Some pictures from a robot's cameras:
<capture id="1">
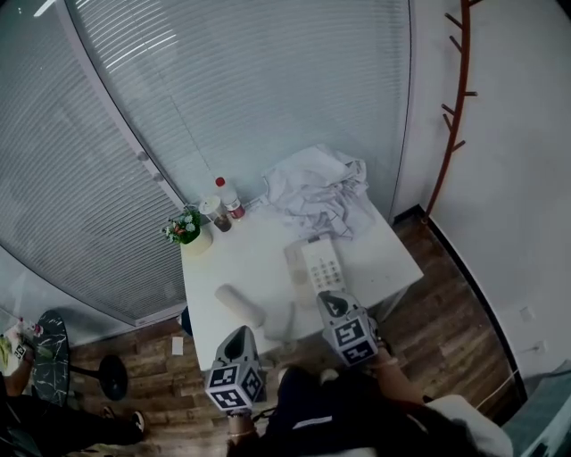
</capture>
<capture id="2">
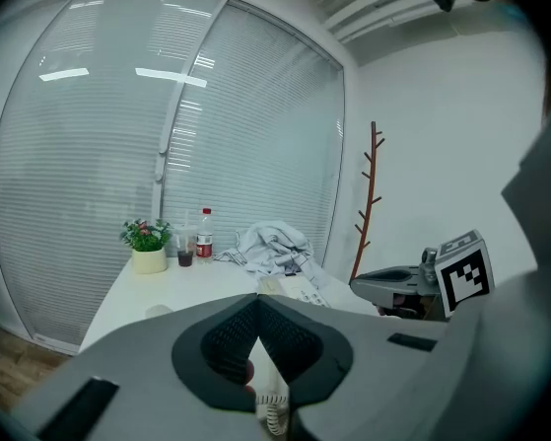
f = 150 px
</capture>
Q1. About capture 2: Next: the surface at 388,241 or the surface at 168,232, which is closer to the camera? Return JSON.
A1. {"answer": "surface at 168,232"}

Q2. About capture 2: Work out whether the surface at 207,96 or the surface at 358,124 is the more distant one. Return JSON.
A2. {"answer": "surface at 358,124"}

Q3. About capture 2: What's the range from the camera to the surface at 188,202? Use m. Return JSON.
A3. {"answer_m": 0.552}

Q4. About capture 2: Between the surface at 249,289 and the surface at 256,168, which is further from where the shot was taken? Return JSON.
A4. {"answer": "surface at 256,168"}

